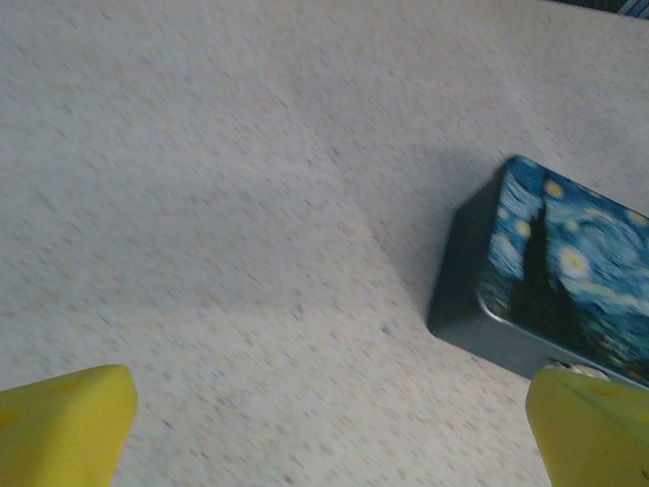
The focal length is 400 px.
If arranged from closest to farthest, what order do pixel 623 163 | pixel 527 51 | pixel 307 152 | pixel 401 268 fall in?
pixel 401 268, pixel 307 152, pixel 623 163, pixel 527 51

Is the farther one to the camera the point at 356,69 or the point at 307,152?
the point at 356,69

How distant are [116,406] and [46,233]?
0.738ft

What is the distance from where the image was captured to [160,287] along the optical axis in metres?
0.263

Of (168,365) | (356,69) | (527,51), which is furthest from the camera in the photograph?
(527,51)

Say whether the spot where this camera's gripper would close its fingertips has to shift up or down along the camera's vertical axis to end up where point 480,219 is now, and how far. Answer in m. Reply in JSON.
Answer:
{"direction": "up", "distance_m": 0.050}

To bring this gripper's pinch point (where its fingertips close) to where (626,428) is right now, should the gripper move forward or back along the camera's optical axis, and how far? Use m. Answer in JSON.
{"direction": "back", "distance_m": 0.029}

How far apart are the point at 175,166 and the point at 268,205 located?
0.249 feet

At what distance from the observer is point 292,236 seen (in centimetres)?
29.9

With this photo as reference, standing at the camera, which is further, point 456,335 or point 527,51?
point 527,51

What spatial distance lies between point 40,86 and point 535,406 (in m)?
0.375

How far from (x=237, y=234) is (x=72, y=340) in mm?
123

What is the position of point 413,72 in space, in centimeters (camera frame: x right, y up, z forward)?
(9.1, 17.4, 40.2)

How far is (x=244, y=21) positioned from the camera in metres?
0.375

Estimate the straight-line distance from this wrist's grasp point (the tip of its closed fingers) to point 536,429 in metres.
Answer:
0.049

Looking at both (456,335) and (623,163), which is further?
(623,163)

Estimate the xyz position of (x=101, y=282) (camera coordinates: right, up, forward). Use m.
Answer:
(-0.145, -0.026, 0.255)

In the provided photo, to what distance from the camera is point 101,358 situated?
0.239 metres

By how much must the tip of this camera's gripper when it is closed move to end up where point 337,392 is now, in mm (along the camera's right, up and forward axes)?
(7, -65, 169)

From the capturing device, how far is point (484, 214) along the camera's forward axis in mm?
272

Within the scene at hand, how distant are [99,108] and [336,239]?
0.211 meters

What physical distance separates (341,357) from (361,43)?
12.28 inches

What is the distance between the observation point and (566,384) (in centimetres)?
8.0

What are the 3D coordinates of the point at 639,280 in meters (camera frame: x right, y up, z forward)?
(0.211, -0.025, 0.261)

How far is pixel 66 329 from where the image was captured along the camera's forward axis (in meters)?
0.240

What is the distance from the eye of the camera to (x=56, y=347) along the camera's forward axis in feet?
0.772

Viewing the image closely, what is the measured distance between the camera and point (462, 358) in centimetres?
29.2
